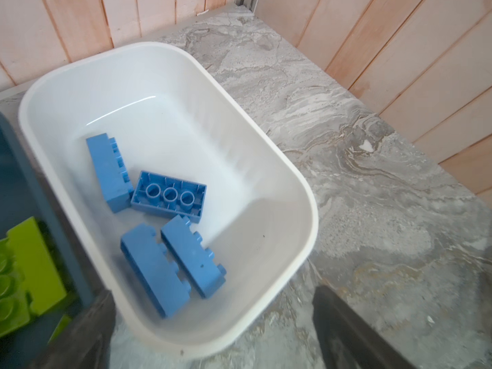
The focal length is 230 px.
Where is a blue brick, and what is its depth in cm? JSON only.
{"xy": [167, 291], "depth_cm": 15.9}
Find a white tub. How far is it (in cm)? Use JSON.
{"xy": [140, 92], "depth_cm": 26.3}
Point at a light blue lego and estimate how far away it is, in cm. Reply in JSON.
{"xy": [206, 274], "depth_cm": 17.2}
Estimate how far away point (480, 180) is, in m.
0.355
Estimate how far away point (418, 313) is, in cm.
22.8
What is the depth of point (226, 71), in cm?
33.3
